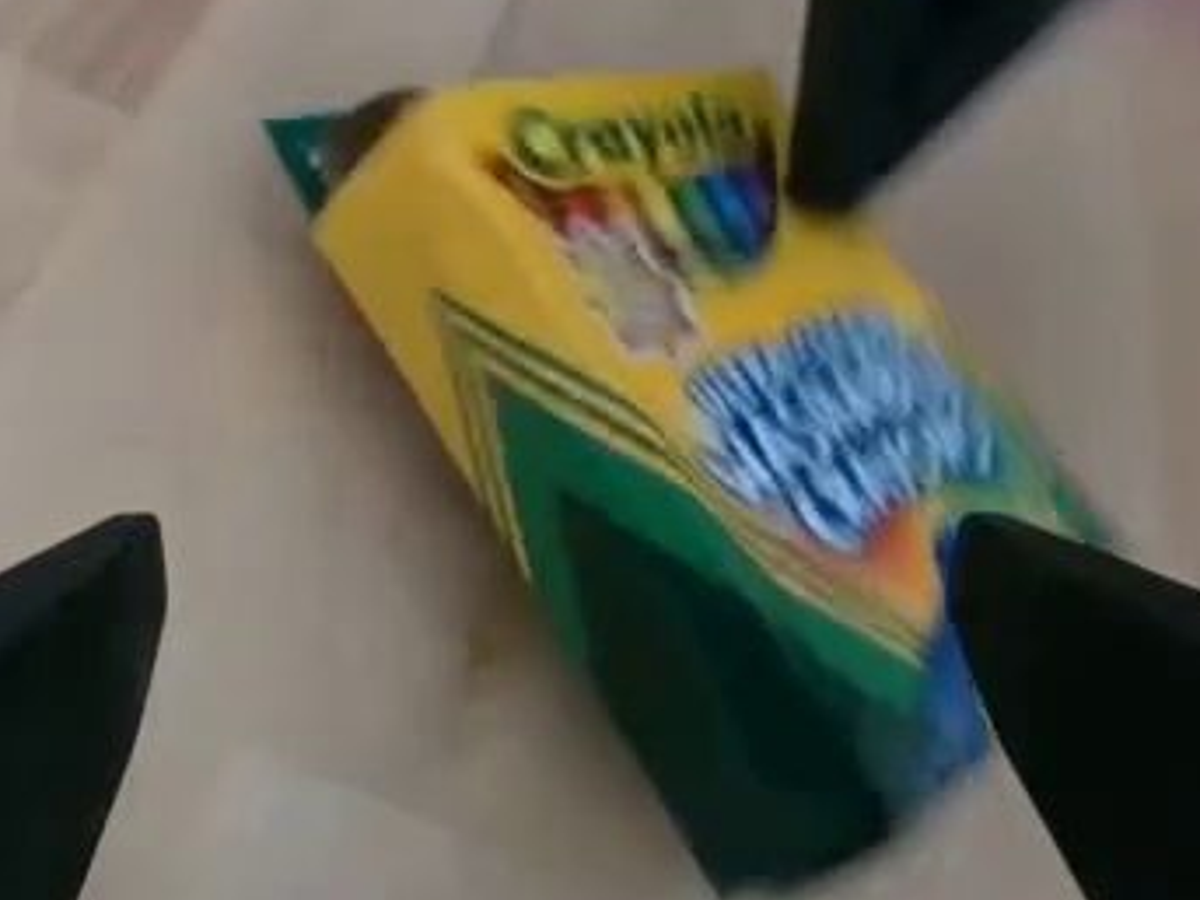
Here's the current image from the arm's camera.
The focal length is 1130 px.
Q: Give me the width of the yellow-green crayon box, please.
A: The span of the yellow-green crayon box from edge to edge is 10.0 cm.
Q: How far from the camera would you say the yellow-green crayon box is?
A: The depth of the yellow-green crayon box is 13.7 cm.
